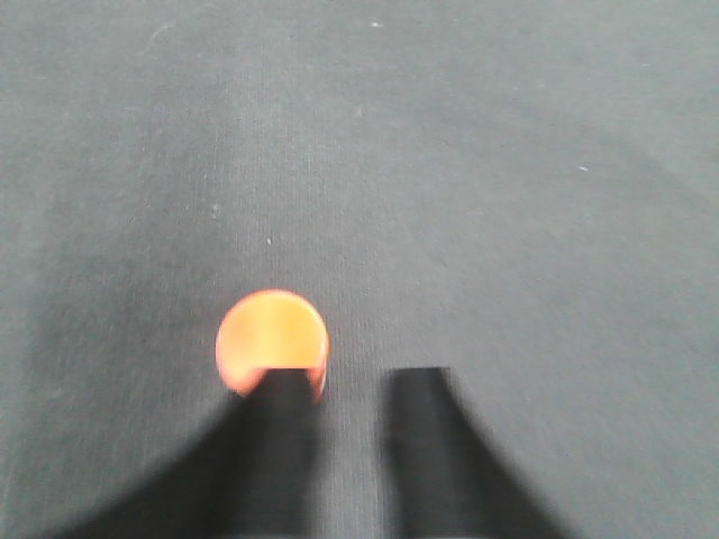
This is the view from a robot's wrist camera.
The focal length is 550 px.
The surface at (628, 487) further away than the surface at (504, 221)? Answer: no
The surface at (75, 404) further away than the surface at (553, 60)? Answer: no
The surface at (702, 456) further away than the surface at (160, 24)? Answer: no
